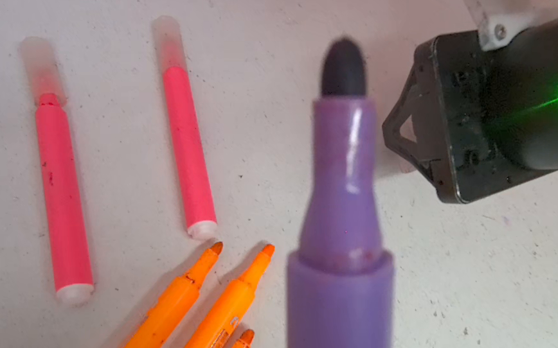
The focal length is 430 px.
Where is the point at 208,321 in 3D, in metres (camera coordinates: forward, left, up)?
(0.208, 0.033, -0.067)

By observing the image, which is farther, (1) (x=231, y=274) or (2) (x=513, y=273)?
(2) (x=513, y=273)

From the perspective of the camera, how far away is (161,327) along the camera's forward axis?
20.5 centimetres

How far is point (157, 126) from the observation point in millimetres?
265

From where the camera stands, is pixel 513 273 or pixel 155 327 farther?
pixel 513 273

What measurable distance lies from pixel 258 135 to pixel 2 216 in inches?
5.38

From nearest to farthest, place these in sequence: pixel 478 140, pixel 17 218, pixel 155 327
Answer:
1. pixel 478 140
2. pixel 155 327
3. pixel 17 218

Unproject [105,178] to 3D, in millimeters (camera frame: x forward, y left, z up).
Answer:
(246, 91, -4)

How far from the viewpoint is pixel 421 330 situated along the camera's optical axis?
0.232 meters

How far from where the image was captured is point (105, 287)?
0.221 meters

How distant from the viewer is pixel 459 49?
0.174m

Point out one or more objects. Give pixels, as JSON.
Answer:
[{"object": "slim purple plastic marker pen", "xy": [337, 343]}]

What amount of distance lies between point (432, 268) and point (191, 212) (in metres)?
0.144

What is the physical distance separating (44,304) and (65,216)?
0.040m

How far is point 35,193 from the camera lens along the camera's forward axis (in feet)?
0.781

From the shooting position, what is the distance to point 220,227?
243 mm

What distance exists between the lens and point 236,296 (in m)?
0.214

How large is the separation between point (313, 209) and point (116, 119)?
0.762 feet
